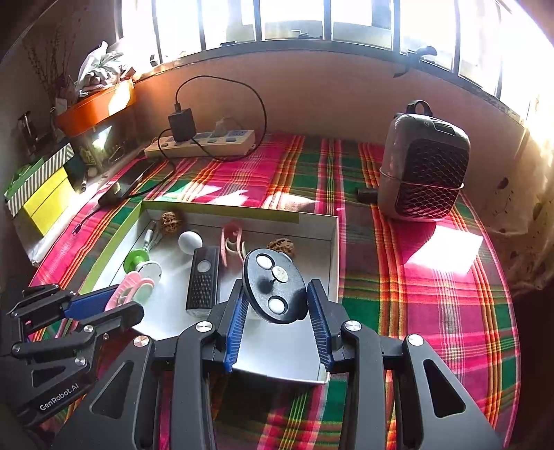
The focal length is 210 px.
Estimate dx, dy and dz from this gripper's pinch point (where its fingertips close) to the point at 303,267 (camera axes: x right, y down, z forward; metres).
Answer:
(0.026, -0.003, 0.072)

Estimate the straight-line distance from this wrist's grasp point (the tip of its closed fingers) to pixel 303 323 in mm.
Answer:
57

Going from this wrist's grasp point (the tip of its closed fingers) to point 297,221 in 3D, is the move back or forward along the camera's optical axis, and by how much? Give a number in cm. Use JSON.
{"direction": "forward", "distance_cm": 8.2}

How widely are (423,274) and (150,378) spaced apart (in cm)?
24.4

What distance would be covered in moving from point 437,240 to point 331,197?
15.8cm

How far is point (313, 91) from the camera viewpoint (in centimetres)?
36.3

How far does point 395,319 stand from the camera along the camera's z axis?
6.20 inches

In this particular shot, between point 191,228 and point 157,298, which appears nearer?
point 157,298

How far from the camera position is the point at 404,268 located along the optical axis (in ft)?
0.64

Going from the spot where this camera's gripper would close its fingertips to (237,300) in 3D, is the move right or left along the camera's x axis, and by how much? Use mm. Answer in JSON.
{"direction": "left", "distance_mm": 19}

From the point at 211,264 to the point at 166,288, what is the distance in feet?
0.20

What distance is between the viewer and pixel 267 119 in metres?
0.43

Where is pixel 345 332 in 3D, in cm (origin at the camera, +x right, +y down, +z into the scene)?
(2.8, 4.0, 7.5)

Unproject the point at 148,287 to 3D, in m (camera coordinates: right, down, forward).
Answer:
(-0.097, 0.042, 0.139)

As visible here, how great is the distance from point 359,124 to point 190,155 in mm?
359

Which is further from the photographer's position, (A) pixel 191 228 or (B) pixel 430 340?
(A) pixel 191 228

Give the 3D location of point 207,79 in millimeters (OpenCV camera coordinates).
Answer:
(-158, -356, 385)

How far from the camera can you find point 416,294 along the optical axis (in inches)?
6.76

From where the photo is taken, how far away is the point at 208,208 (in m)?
0.22

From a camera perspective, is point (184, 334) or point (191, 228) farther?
point (191, 228)

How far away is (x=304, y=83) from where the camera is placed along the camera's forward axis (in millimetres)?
355

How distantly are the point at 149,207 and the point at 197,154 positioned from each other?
190 mm

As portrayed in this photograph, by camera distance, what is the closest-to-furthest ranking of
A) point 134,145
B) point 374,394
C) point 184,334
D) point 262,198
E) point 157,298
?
1. point 374,394
2. point 184,334
3. point 157,298
4. point 262,198
5. point 134,145

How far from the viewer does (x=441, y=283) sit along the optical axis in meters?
0.17

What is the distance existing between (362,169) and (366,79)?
0.640 ft

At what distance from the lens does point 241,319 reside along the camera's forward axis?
0.314ft

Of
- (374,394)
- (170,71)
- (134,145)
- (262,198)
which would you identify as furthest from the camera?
(134,145)
